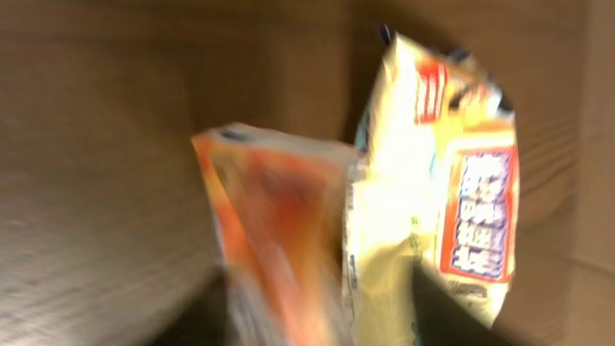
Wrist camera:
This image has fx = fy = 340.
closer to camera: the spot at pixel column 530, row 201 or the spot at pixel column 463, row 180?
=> The spot at pixel column 463, row 180, I think.
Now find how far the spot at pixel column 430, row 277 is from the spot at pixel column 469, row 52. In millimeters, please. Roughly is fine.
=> The distance is about 230 mm.
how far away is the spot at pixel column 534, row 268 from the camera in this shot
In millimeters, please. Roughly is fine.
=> It's 354 mm away.
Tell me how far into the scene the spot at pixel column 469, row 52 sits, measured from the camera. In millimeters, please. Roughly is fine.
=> Its depth is about 252 mm.
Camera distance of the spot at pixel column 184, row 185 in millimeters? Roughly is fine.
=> About 165 mm.
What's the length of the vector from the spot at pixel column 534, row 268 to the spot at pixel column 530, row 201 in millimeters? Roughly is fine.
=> approx 79 mm
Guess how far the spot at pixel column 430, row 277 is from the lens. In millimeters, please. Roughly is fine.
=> 79 mm from the camera.
